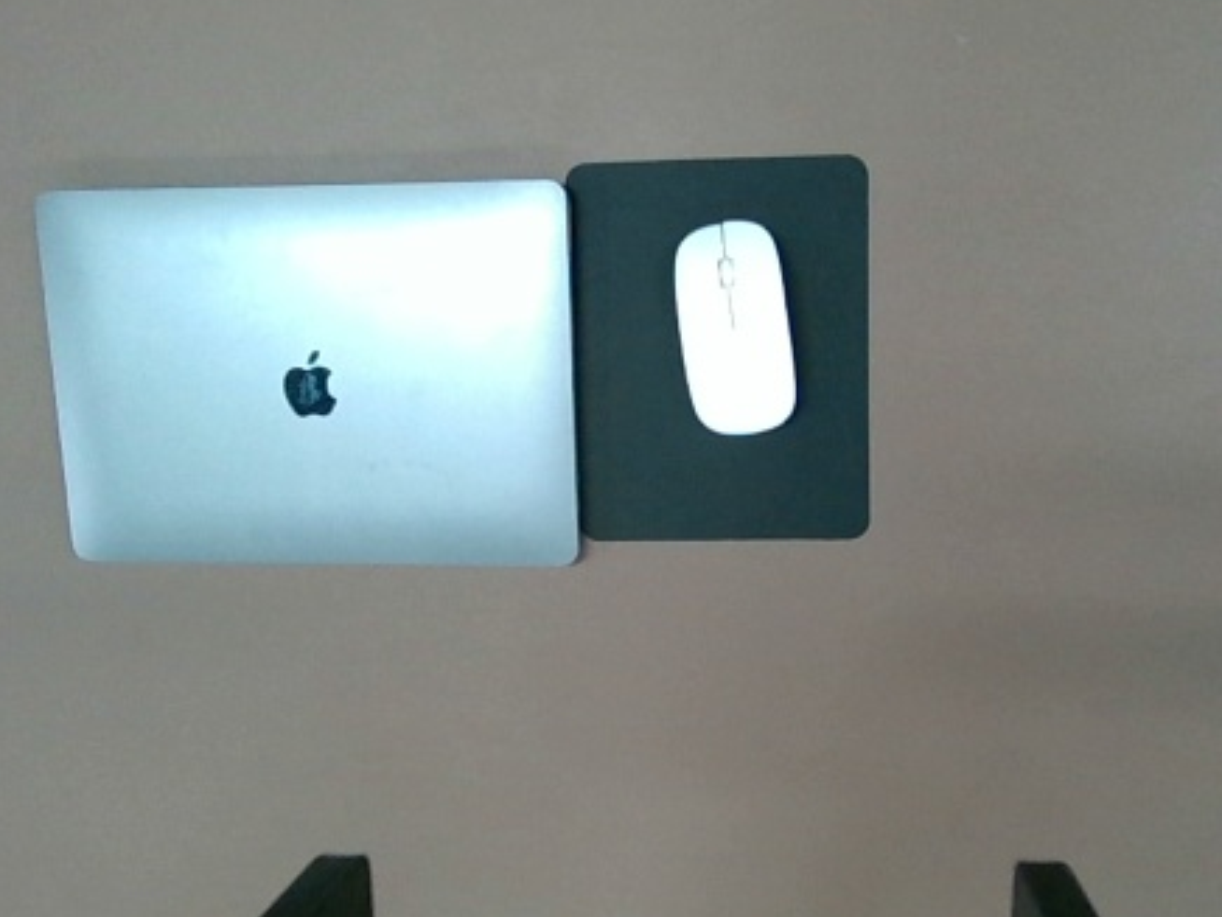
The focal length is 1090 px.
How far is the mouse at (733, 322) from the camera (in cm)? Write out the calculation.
Physical size: about 11.3 cm
Opposite edges: (720, 222), (748, 433)
Apparent size = sqrt((748 - 720)^2 + (433 - 222)^2) = 213 px
Distance from the camera = focal length * physical size / apparent size = 1090 * 11.3 / 213 = 57.8 cm
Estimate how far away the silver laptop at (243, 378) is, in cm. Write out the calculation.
Physical size: about 30.4 cm
Opposite edges: (55, 383), (570, 372)
Apparent size = sqrt((570 - 55)^2 + (383 - 372)^2) = 515 px
Distance from the camera = focal length * physical size / apparent size = 1090 * 30.4 / 515 = 64.3 cm
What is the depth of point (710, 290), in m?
0.57
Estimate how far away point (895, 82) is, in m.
0.57
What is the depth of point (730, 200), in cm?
58.7
